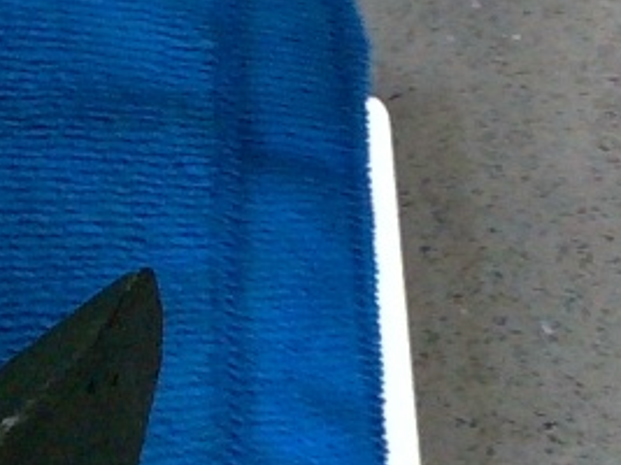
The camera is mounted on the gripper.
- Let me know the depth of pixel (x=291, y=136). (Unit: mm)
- 204 mm.
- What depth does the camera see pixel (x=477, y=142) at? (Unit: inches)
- 12.7 in.
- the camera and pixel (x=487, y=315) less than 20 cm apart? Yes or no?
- No.
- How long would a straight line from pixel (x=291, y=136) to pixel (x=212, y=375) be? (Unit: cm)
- 5.3 cm.
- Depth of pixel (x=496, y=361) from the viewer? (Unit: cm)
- 31.2 cm.
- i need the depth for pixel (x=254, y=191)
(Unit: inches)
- 7.8 in.
